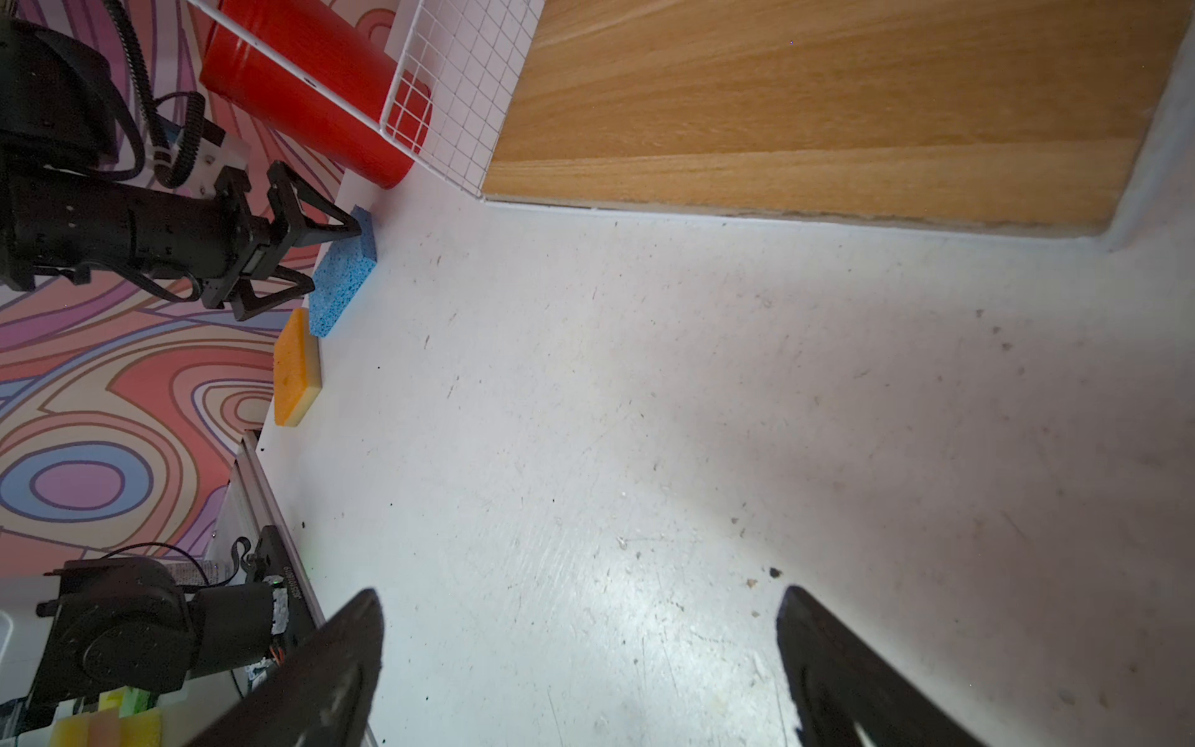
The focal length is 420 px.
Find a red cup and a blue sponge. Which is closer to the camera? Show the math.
Red cup: pixel (309, 35), depth: about 32.7 cm
Blue sponge: pixel (350, 260), depth: about 42.0 cm
Depths: 32.7 < 42.0
Answer: red cup
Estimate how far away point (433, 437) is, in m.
0.30
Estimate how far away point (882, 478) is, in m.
0.13
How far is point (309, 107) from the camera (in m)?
0.35
